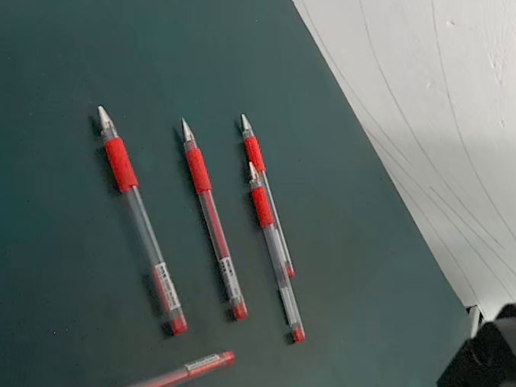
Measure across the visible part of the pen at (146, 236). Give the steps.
True size ≈ 13.3 cm
Edge pixels: (100, 106), (181, 331)
Size in pixels = √((181 - 100)² + (331 - 106)²) = 239 px
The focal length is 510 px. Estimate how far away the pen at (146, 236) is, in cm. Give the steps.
Distance from the camera = focal length × true size / size in pixels = 510 × 13.3 / 239 = 28.4 cm
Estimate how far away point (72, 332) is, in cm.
24.1
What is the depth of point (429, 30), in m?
0.67
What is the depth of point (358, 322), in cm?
45.1
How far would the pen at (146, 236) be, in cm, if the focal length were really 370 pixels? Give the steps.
Distance from the camera = focal length × true size / size in pixels = 370 × 13.3 / 239 = 20.6 cm
